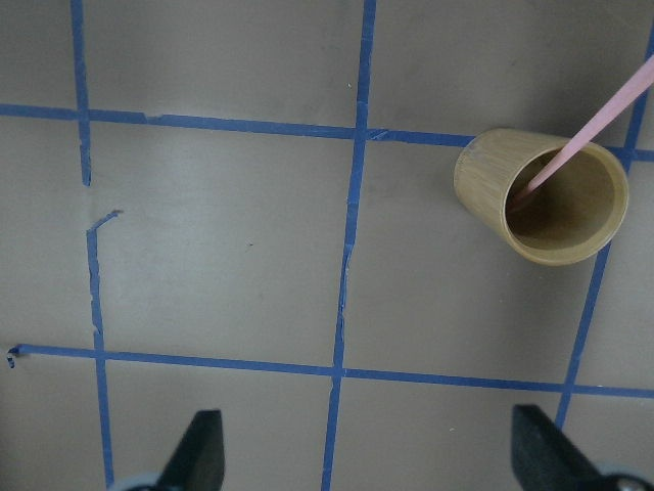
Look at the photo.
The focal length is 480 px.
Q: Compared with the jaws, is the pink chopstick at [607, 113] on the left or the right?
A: Right.
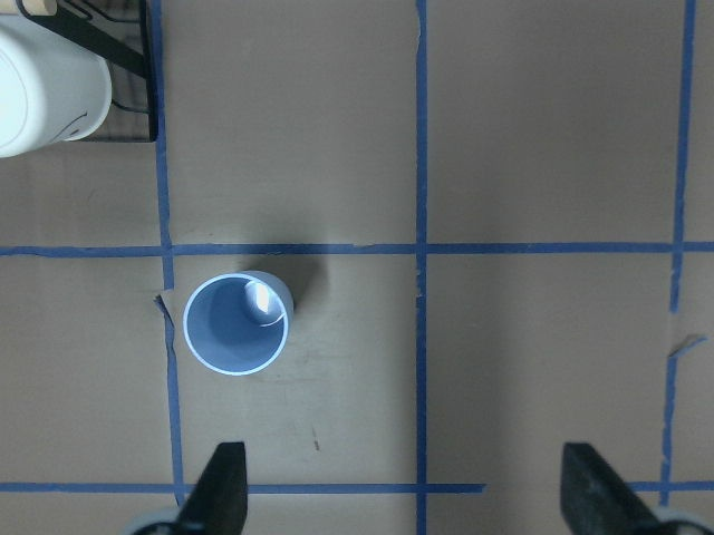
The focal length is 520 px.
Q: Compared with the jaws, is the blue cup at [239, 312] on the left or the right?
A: Left.
